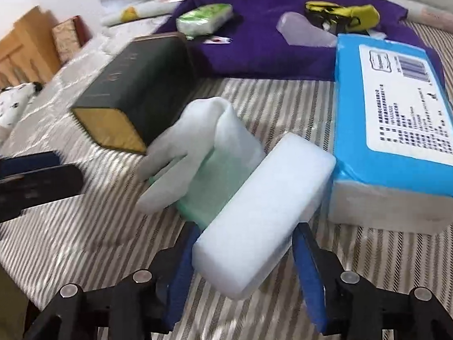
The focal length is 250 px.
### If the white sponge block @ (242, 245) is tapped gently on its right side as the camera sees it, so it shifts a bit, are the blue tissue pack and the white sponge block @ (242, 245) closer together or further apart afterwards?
Further apart

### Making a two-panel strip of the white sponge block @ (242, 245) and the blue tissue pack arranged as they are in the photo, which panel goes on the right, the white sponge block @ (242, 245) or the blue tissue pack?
The blue tissue pack

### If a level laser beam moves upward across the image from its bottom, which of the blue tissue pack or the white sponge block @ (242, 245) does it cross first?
The white sponge block

